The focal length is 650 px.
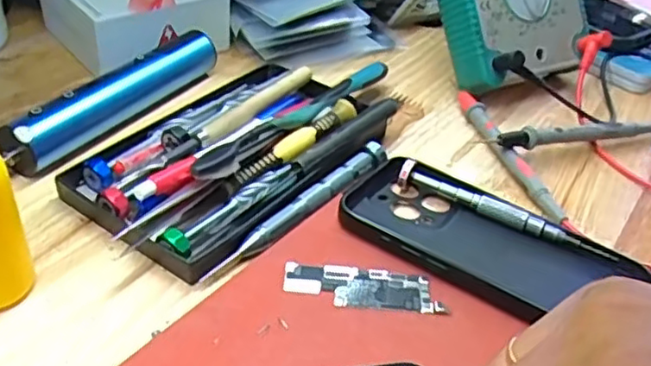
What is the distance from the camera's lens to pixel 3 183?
0.256m

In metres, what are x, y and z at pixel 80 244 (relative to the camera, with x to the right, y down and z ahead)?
(-0.119, 0.030, 0.316)

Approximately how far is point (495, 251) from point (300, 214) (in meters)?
0.100

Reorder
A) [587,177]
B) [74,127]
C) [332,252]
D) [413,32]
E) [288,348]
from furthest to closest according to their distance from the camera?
[413,32]
[587,177]
[74,127]
[332,252]
[288,348]

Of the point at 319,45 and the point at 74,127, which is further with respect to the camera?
the point at 319,45

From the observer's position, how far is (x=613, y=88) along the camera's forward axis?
48.8cm

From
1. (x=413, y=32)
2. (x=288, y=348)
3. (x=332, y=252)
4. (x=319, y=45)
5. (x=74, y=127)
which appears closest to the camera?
(x=288, y=348)

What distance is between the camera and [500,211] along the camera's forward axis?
34.6cm

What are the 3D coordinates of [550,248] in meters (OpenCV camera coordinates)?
(0.117, 0.034, 0.338)

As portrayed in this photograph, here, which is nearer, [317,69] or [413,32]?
[317,69]

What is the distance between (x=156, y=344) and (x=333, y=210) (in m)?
0.115

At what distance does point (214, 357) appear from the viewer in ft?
0.858

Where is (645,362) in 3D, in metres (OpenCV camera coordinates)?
(0.078, 0.044, 0.160)

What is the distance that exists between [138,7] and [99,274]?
0.674ft

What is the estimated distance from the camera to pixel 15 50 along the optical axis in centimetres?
46.0

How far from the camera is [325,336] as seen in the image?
0.904 ft

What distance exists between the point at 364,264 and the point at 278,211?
0.169 feet

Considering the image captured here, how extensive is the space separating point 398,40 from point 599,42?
15.1 centimetres

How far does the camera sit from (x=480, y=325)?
0.285 metres

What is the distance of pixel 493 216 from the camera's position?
347mm

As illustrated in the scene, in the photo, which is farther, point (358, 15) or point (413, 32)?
point (413, 32)

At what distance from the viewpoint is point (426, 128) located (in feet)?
1.394

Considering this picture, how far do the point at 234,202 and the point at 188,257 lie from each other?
0.040 m
